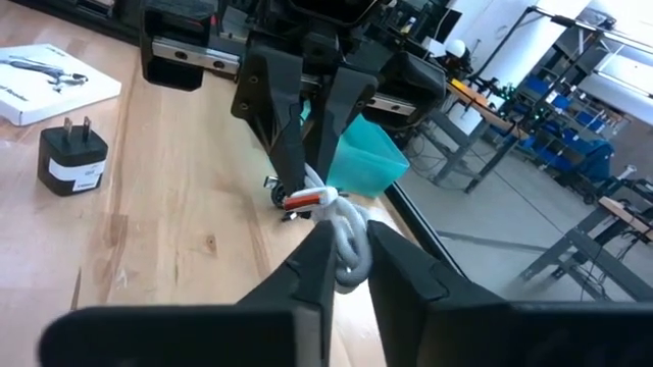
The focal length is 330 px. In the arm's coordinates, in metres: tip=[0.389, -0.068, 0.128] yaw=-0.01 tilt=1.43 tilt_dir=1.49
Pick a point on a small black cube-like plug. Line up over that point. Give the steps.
Small black cube-like plug: at (73, 149)
Going straight down, the gripper lands at: (356, 237)
Error right in the picture ≈ -0.152 m
Error up in the picture ≈ 0.115 m
Picture right, in the arm's axes = (cos(yaw), sin(yaw)) = (cos(-0.01), sin(-0.01)) = (1.000, -0.010)
Picture up, in the arm's axes = (-sin(yaw), cos(yaw)) = (0.010, 1.000)
Move = error right · picture right + error up · picture up = -0.152 · (1.000, -0.010) + 0.115 · (0.010, 1.000) = (-0.151, 0.117) m
New position = tip + move = (0.389, -0.068) + (-0.151, 0.117) = (0.238, 0.049) m
Distance to move = √((-0.151)² + 0.117²) = 0.191 m
Lined up before moving (within 0.02 m)? 0.191 ≥ 0.02, so no
